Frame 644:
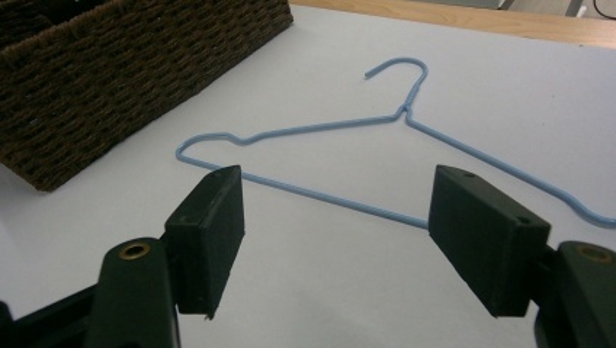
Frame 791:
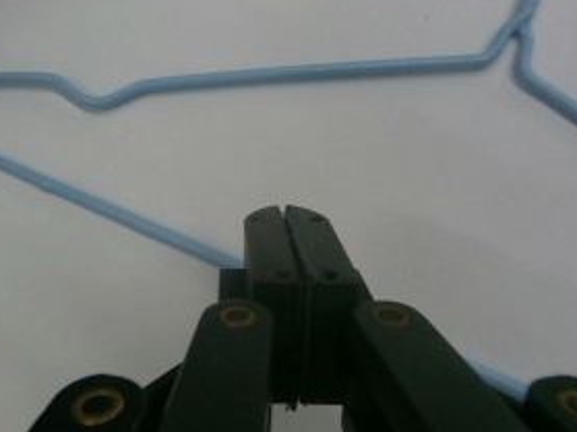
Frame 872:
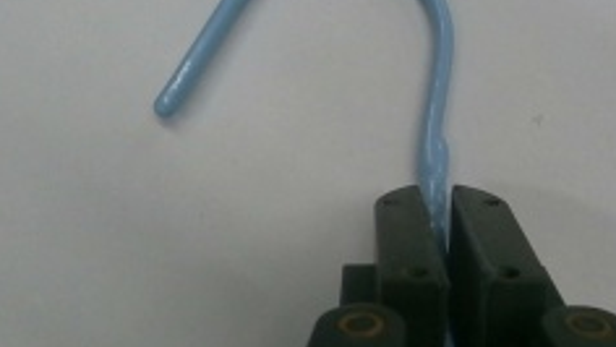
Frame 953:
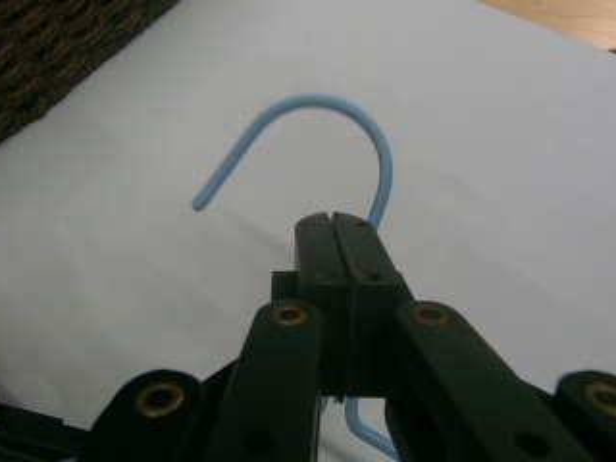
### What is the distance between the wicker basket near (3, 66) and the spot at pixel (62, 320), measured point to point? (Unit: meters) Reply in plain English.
The straight-line distance between the wicker basket near (3, 66) and the spot at pixel (62, 320) is 0.145 meters.

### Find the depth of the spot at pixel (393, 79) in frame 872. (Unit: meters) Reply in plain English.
The distance from the camera to the spot at pixel (393, 79) in frame 872 comes out to 0.119 meters.

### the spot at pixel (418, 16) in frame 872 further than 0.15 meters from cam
no

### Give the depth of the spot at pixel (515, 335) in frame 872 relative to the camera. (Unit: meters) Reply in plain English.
The spot at pixel (515, 335) in frame 872 sits 0.068 meters from the camera.

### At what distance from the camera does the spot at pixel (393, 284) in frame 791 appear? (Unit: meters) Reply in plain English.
The picture puts the spot at pixel (393, 284) in frame 791 at a depth of 0.147 meters.

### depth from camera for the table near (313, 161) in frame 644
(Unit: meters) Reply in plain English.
From where the picture was taken, the table near (313, 161) in frame 644 is about 0.274 meters away.

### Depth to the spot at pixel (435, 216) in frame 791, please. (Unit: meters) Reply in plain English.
From where the picture was taken, the spot at pixel (435, 216) in frame 791 is about 0.152 meters away.

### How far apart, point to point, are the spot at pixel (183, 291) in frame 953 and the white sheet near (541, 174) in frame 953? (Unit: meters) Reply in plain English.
The distance separating the spot at pixel (183, 291) in frame 953 and the white sheet near (541, 174) in frame 953 is roughly 0.194 meters.

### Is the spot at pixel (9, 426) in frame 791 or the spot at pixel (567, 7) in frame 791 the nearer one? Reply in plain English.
Comparing how far the spot at pixel (9, 426) in frame 791 and the spot at pixel (567, 7) in frame 791 are from the camera, the nearer is the spot at pixel (9, 426) in frame 791.

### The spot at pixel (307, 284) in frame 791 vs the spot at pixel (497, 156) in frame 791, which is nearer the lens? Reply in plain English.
Comparing how far the spot at pixel (307, 284) in frame 791 and the spot at pixel (497, 156) in frame 791 are from the camera, the nearer is the spot at pixel (307, 284) in frame 791.

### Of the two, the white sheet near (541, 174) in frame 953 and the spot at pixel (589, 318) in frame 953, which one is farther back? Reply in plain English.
Of the white sheet near (541, 174) in frame 953 and the spot at pixel (589, 318) in frame 953, the one farther from the camera is the white sheet near (541, 174) in frame 953.

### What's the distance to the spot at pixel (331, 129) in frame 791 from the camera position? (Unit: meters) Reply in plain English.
The picture puts the spot at pixel (331, 129) in frame 791 at a depth of 0.163 meters.

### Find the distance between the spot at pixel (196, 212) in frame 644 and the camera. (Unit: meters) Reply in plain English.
The spot at pixel (196, 212) in frame 644 is at a depth of 0.073 meters.

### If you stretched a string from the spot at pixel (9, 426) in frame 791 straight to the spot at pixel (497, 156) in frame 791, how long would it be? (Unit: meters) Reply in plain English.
As the crow flies, the spot at pixel (9, 426) in frame 791 to the spot at pixel (497, 156) in frame 791 is 0.186 meters.

